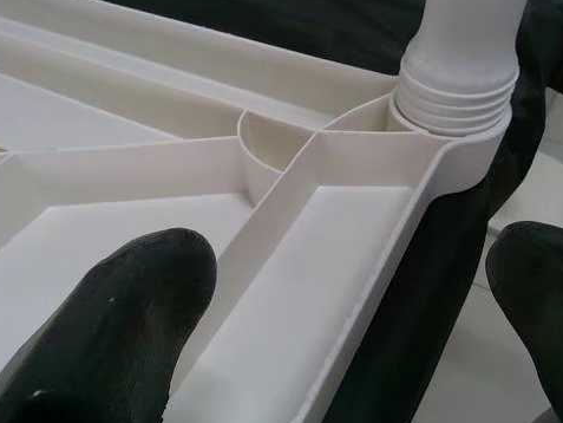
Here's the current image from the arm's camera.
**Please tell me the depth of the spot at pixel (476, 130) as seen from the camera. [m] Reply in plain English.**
The spot at pixel (476, 130) sits 0.198 m from the camera.

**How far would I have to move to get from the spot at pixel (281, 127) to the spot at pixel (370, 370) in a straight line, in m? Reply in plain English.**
The estimated distance from the spot at pixel (370, 370) to the spot at pixel (281, 127) is 0.108 m.

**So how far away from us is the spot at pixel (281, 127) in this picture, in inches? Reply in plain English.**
Seen from the camera, the spot at pixel (281, 127) lies at a depth of 8.2 in.

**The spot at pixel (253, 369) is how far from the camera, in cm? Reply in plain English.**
The spot at pixel (253, 369) is at a depth of 14.1 cm.

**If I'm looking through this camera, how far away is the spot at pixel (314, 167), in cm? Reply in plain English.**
The spot at pixel (314, 167) has a depth from the camera of 19.4 cm.

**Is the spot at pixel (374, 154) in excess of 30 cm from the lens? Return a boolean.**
false

